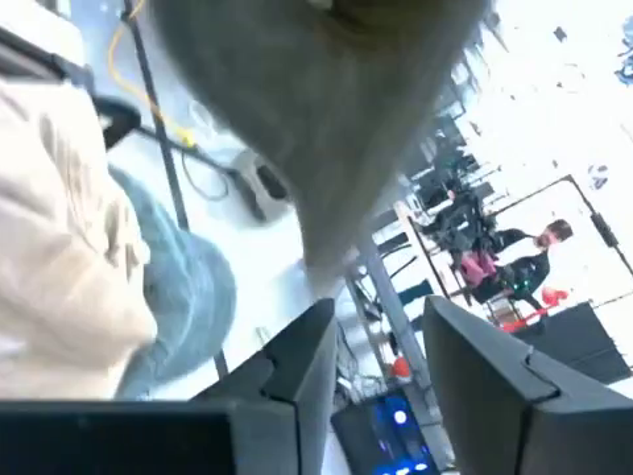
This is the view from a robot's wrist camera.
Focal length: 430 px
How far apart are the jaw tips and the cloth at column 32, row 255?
Approximately 159 mm
